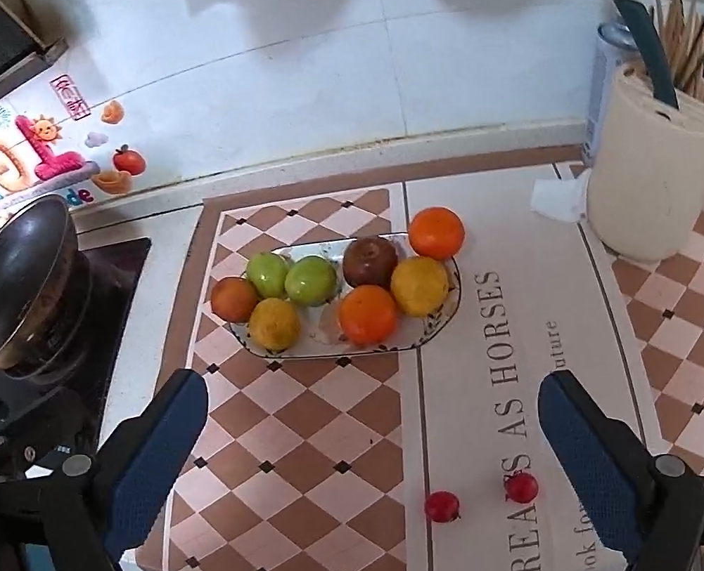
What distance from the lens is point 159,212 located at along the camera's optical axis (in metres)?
0.71

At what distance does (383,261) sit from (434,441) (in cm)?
19.9

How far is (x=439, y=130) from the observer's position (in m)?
0.59

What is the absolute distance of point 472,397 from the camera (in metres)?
0.42

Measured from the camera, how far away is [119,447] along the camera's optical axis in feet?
0.26

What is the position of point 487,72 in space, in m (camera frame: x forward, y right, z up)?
(0.503, 0.177, 0.279)

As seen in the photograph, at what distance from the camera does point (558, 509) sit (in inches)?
13.33

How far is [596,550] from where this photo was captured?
0.996 ft

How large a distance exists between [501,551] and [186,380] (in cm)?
36.7

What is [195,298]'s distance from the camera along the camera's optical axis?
582 mm

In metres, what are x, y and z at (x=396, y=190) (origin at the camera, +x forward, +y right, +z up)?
(0.608, 0.063, 0.135)

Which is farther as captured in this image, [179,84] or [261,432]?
[179,84]

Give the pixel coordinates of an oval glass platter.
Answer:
(445, 310)

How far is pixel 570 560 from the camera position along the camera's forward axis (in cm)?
30.7

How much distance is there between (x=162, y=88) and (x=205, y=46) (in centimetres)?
9.6

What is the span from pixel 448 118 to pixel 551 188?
17.6cm

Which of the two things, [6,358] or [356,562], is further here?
[6,358]

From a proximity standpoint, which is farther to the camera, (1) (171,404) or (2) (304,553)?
(2) (304,553)
